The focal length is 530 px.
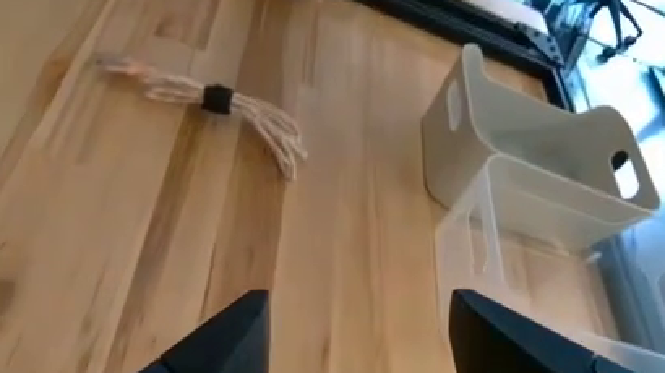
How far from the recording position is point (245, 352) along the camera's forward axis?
0.264 ft

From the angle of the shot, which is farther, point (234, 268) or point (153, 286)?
point (234, 268)

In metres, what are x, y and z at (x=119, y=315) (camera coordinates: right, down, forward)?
(-0.122, 0.074, 0.291)

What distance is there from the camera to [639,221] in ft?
1.474

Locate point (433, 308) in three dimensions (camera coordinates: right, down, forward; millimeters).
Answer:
(75, 92, 390)

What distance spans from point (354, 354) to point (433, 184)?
0.182 meters

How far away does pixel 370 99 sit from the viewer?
513 millimetres

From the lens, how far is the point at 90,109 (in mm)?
371

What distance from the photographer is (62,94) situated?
1.211ft

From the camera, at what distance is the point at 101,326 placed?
0.284 m

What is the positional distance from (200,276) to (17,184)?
12.4 cm

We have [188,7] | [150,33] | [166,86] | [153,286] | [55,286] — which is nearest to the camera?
[55,286]

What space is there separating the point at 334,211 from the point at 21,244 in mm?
214

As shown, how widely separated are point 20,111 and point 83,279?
0.436ft

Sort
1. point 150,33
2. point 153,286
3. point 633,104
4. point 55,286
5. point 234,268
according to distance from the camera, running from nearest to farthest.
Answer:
1. point 55,286
2. point 153,286
3. point 234,268
4. point 150,33
5. point 633,104

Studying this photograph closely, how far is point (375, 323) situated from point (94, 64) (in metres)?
0.284

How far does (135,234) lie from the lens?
327 millimetres

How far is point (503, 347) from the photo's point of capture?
0.080 m

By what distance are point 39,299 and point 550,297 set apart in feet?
1.274

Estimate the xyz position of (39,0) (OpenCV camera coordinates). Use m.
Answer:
(-0.230, -0.145, 0.413)

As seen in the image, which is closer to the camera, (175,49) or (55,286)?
(55,286)

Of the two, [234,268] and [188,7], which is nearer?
[234,268]

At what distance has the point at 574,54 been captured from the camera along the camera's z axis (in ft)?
7.463
